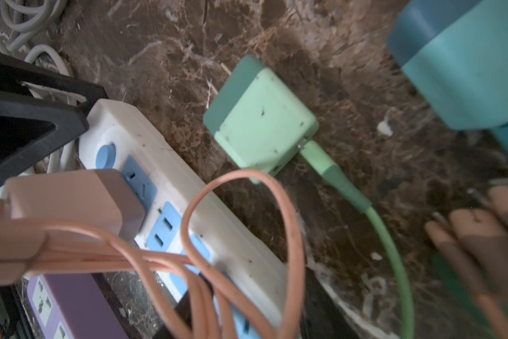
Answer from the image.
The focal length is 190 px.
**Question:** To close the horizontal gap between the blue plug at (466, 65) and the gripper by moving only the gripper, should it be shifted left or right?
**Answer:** right

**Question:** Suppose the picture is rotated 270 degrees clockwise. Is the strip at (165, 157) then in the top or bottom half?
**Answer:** bottom

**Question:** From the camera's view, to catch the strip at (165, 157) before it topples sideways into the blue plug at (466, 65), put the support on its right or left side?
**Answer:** right

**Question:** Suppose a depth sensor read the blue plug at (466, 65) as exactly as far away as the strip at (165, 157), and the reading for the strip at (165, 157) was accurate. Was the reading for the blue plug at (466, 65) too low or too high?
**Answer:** too high

